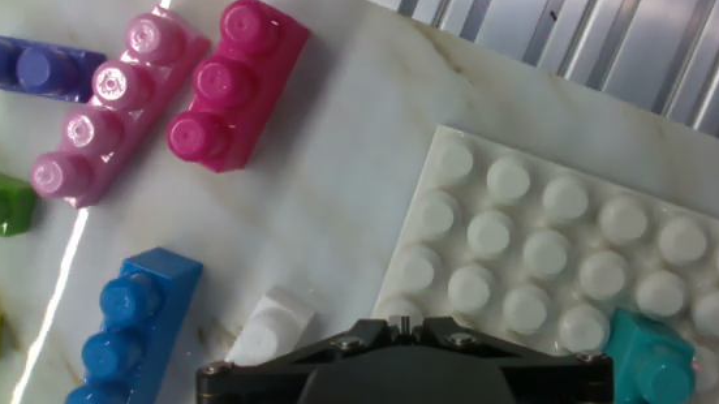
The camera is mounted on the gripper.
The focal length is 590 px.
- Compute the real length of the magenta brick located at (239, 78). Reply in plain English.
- Around 4 inches long.
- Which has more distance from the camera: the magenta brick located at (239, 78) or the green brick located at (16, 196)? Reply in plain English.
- The green brick is the farther one.
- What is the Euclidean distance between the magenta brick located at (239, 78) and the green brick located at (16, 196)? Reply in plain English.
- It comes to 7 inches.
